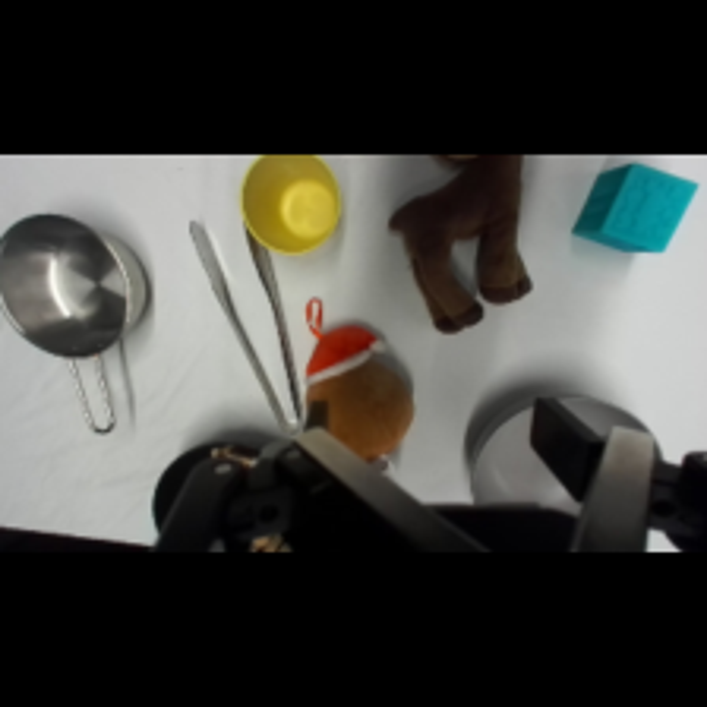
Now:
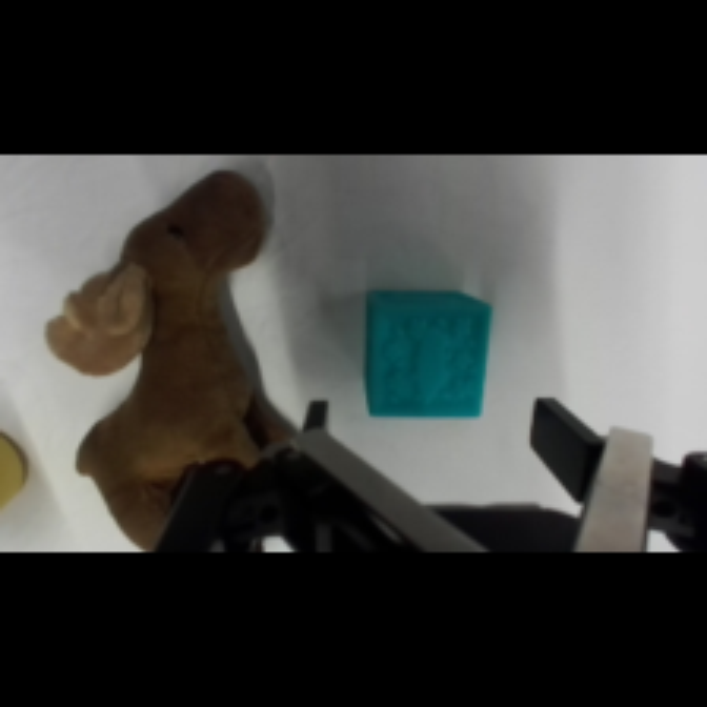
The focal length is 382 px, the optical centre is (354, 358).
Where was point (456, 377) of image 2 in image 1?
[658, 222]
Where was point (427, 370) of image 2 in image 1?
[645, 213]
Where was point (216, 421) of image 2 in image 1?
[511, 209]
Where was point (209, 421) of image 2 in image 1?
[508, 208]
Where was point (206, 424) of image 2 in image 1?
[506, 209]
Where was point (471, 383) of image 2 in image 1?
[665, 229]
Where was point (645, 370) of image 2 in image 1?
out of view
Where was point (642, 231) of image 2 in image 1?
out of view
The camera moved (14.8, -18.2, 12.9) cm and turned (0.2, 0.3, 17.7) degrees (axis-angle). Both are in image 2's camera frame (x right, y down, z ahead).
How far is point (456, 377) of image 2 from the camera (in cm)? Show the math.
In image 1: (658, 222)
Lens distortion: small
With the camera's turn undone = (658, 222) rotated by (-0.2, -0.3, -17.7) degrees = (599, 139)
Parallax in y = 139 − 377 = -238 px
Pixels from centre = 139 − 358 = -219 px
Depth = (focal length × move down − pixels from centre × move ahead) ÷ parallax = (382 × (-18.2) − (-219) × 12.9) ÷ (-238) = (-6952.4 − (-2825.1)) ÷ (-238) = -4127.3 ÷ (-238) = 17.3 cm
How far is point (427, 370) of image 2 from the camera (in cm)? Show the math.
In image 1: (645, 213)
Lens distortion: small
With the camera's turn undone = (645, 213) rotated by (-0.2, -0.3, -17.7) degrees = (584, 134)
Parallax in y = 134 − 370 = -236 px
Pixels from centre = 134 − 358 = -224 px
Depth = (focal length × move down − pixels from centre × move ahead) ÷ parallax = (382 × (-18.2) − (-224) × 12.9) ÷ (-236) = (-6952.4 − (-2889.6)) ÷ (-236) = -4062.8 ÷ (-236) = 17.2 cm
